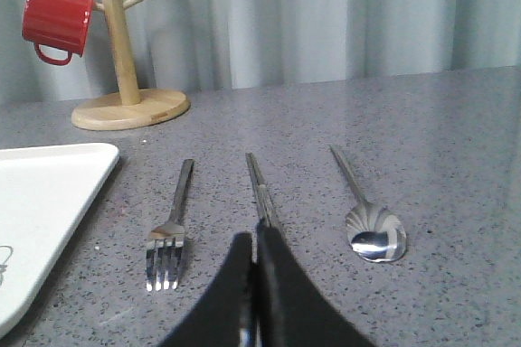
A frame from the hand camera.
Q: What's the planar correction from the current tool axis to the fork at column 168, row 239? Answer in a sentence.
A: It's 57 millimeters left and 91 millimeters down.
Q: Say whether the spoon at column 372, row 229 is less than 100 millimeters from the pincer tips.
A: no
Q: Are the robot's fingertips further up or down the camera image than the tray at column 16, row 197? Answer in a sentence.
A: The robot's fingertips are further down in the camera image.
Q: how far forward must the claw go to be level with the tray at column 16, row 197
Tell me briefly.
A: 242 millimeters more.
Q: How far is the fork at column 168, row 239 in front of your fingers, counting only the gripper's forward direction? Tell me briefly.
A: 152 millimeters ahead.
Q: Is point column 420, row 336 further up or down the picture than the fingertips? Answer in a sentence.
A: In the picture, point column 420, row 336 appears further down.
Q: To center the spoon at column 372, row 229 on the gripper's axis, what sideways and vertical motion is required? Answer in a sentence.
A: Move 79 millimeters right and 90 millimeters down.
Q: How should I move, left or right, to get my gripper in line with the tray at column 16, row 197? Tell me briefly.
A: Going by the photo, left.
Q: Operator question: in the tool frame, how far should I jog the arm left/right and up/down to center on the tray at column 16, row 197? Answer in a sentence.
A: It's 203 millimeters left and 108 millimeters down in the gripper's frame.
